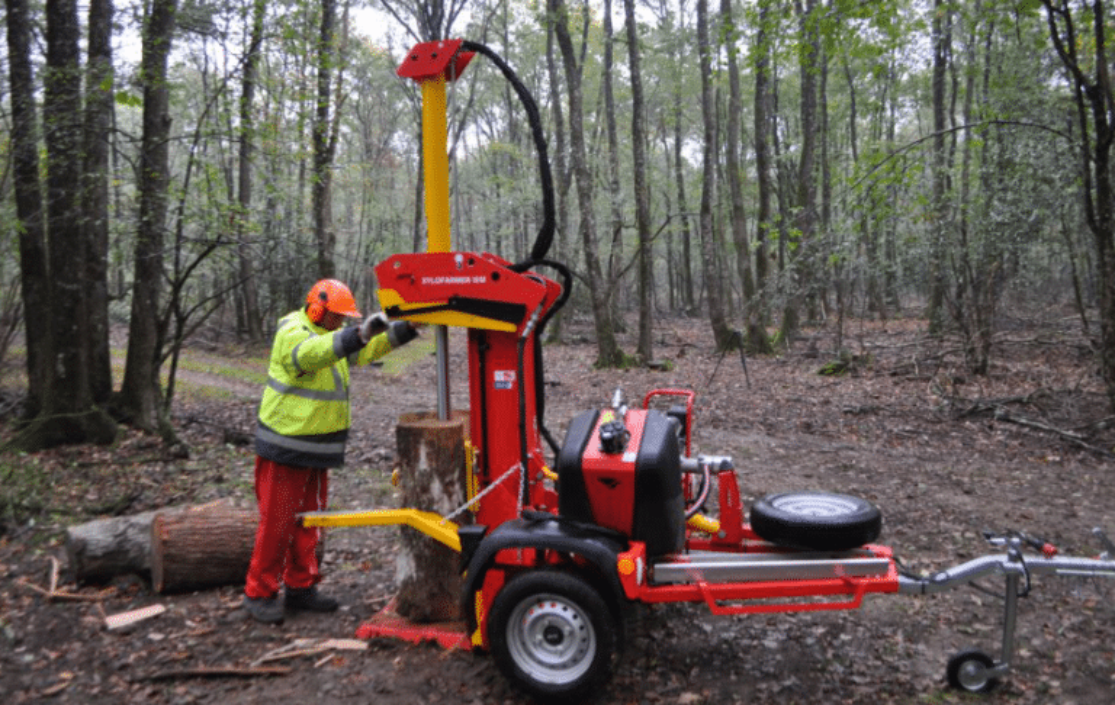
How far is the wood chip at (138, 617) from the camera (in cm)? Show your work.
Edges: (105, 624), (165, 609)
Actual span ≈ 39.2 cm
Span in the image = √((165 − 105)² + (624 − 609)²) = 62 px
Focal length ≈ 730 px
Depth = focal length × actual span ÷ span in the image = 730 × 39.2 ÷ 62 = 461.5 cm
